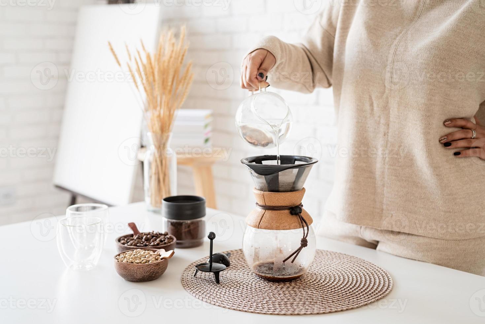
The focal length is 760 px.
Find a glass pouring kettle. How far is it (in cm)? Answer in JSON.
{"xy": [263, 119], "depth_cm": 137.9}
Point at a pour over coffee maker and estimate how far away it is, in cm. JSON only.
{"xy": [279, 218], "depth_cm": 132.1}
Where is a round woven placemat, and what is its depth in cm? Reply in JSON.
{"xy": [297, 293], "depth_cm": 129.8}
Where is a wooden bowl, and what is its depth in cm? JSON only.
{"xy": [157, 247], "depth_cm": 144.1}
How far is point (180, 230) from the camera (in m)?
1.55
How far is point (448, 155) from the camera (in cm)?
150.8
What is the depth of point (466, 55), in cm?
150.0
